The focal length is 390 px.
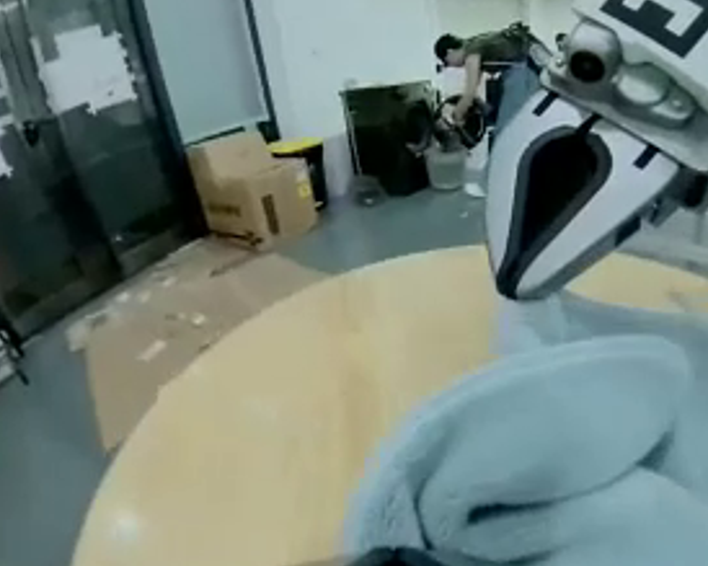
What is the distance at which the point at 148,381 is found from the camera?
5.042 ft

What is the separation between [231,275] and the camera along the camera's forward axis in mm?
2268

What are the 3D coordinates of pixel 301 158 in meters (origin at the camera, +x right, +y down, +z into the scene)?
(-0.350, -0.821, 2.582)

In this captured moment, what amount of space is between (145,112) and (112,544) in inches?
115.07

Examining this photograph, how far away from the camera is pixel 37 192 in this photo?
2062mm

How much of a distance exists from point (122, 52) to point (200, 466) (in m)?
2.962

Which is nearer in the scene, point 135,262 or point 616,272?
point 616,272

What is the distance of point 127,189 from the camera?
249.5 centimetres

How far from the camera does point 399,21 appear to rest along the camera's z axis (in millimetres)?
3675

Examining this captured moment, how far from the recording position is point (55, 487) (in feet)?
3.627

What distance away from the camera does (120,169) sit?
7.972 feet

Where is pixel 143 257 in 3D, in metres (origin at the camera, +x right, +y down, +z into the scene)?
(-1.488, -0.219, 2.648)

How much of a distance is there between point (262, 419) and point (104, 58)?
2.903m

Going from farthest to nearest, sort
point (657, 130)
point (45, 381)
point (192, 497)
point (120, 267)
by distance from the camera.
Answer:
point (120, 267)
point (45, 381)
point (192, 497)
point (657, 130)

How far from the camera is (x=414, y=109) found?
9.528ft

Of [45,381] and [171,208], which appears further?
[171,208]

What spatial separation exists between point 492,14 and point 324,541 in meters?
6.753

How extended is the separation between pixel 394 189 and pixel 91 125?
214.0 centimetres

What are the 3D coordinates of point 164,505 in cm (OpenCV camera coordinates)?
(-12.7, 13.8, 21.4)

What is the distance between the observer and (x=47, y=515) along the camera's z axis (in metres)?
1.001

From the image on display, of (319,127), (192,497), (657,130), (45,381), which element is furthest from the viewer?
(319,127)

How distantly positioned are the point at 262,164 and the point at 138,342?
4.586 ft

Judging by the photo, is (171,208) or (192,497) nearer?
(192,497)
